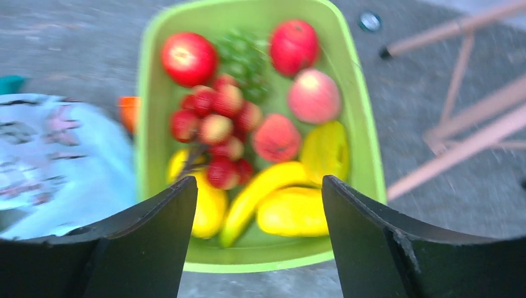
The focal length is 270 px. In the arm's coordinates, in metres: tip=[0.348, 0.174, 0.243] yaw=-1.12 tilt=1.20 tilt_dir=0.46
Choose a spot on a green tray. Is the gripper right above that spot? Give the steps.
Green tray: pixel (248, 261)
Going straight down, the gripper lands at: (262, 211)
Error right in the picture ≈ -0.015 m
Error up in the picture ≈ -0.055 m
Picture right, in the arm's axes = (cos(yaw), sin(yaw)) = (cos(-1.12), sin(-1.12)) = (0.436, -0.900)
Picture up, in the arm's axes = (-sin(yaw), cos(yaw)) = (0.900, 0.436)
Move = error right · picture right + error up · picture up = -0.015 · (0.436, -0.900) + (-0.055) · (0.900, 0.436) = (-0.056, -0.010) m
New position = tip + move = (0.348, 0.174) + (-0.056, -0.010) = (0.292, 0.164) m
Distance to move = √((-0.056)² + (-0.010)²) = 0.057 m
Lined up (within 0.02 m)? 0.057 ≥ 0.02, so no
